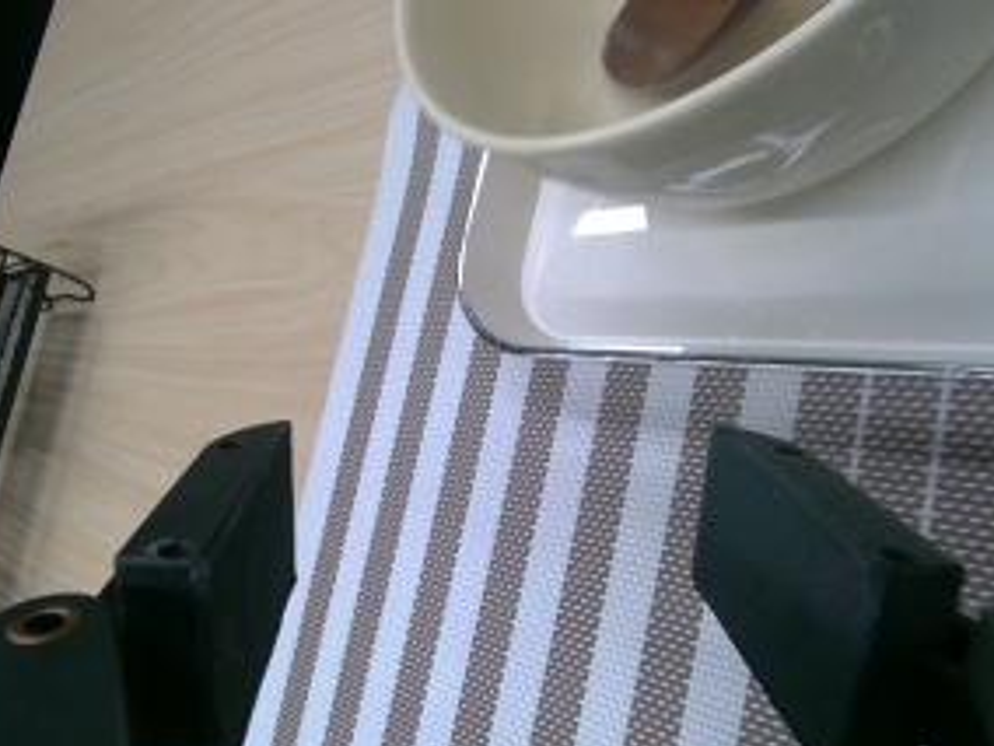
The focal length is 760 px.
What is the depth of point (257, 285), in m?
0.31
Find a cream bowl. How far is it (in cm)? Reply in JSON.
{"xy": [827, 75], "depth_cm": 10.4}
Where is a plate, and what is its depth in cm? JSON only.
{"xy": [967, 260], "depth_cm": 13.6}
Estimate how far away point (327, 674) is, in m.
0.23
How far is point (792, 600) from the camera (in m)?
0.08
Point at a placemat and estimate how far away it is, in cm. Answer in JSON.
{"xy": [512, 695], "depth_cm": 18.2}
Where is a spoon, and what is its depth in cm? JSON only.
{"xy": [638, 43], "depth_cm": 17.2}
